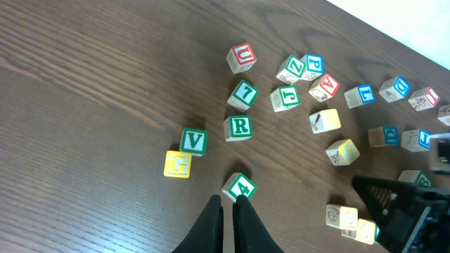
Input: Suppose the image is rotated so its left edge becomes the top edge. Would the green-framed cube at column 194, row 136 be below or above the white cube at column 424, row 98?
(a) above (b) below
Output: (a)
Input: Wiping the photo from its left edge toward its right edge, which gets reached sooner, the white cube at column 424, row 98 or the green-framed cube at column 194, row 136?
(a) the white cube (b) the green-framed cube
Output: (b)
